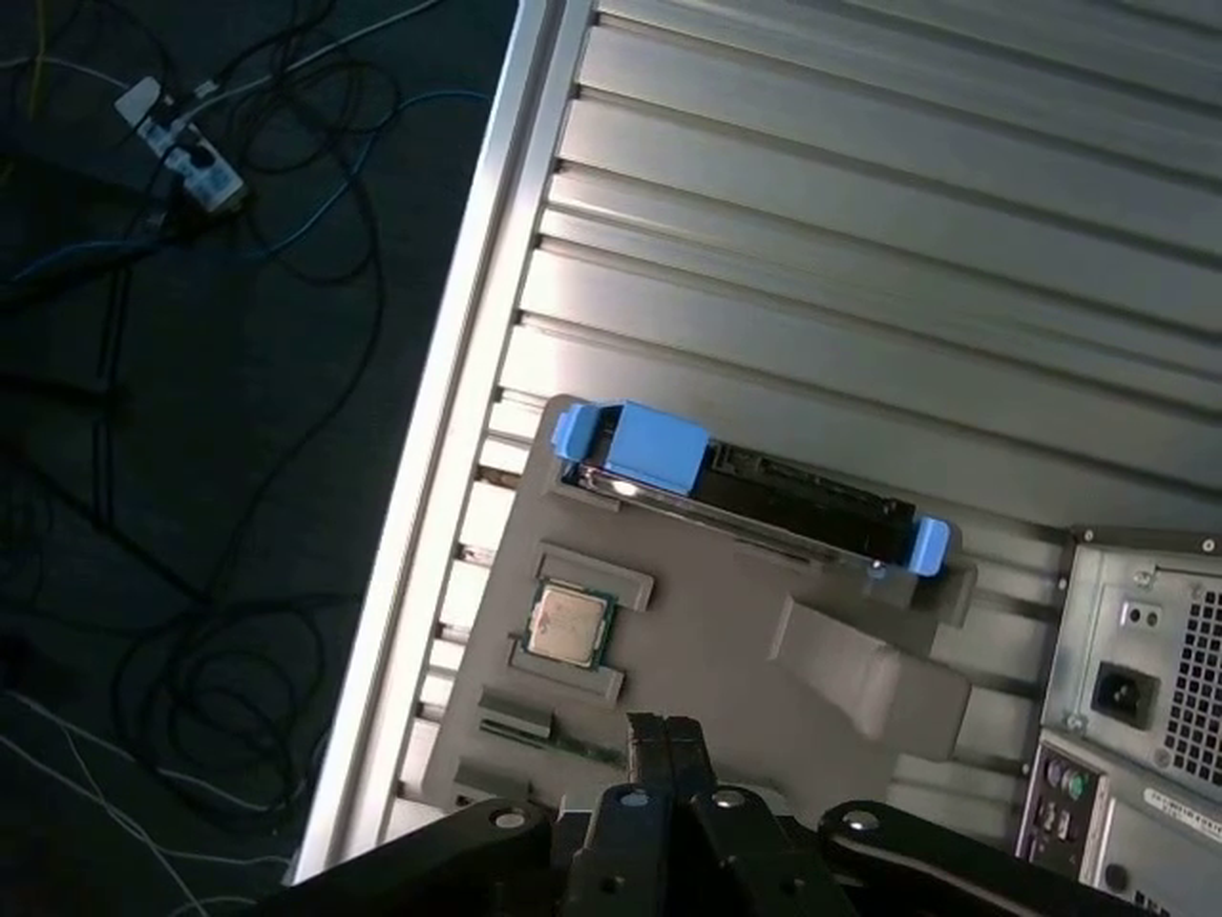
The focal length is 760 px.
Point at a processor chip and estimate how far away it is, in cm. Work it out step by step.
Pixel: (569, 616)
Edges: (530, 613), (606, 633)
Span in pixels = √((606 − 530)² + (633 − 613)²) = 79 px
Physical span ≈ 3.6 cm
Distance = focal length × physical span ÷ span in pixels = 760 × 3.6 ÷ 79 = 34.6 cm
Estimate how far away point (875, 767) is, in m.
0.369
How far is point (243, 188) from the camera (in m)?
1.178
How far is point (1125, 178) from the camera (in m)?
0.388
